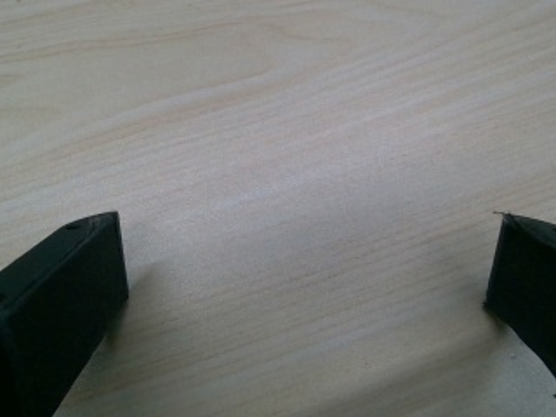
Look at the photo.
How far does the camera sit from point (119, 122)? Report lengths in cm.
12.3 cm
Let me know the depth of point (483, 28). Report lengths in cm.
14.4 cm
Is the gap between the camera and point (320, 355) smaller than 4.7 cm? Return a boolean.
False
